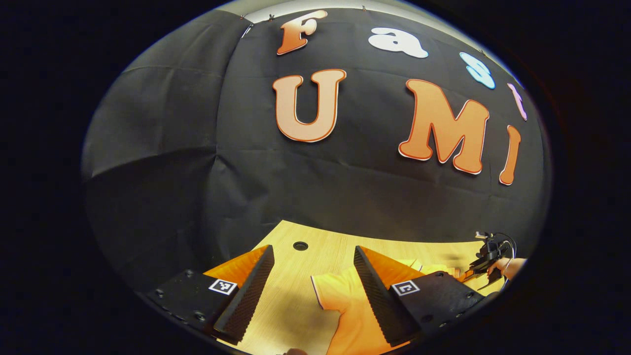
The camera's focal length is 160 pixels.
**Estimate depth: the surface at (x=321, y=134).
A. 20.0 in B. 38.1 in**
A

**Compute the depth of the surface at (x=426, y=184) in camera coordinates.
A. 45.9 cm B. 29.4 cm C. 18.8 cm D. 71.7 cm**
A

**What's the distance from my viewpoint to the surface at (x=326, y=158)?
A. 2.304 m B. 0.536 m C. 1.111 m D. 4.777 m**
B

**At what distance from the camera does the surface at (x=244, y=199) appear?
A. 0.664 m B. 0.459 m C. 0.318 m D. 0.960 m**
A

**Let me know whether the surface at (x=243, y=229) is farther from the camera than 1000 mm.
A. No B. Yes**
A

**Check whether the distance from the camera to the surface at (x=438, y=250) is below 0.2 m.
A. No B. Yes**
A

